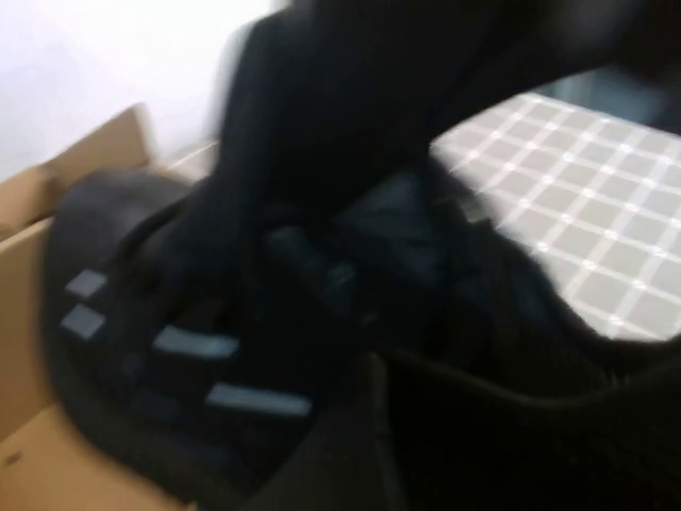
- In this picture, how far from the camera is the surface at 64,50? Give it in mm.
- 541 mm.
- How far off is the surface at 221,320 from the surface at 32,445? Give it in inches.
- 12.6 in.
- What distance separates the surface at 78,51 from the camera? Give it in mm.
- 551 mm.
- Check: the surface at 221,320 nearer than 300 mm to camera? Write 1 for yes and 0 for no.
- 1
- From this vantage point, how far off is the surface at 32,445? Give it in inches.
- 16.0 in.
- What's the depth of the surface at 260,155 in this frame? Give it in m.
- 0.129 m.
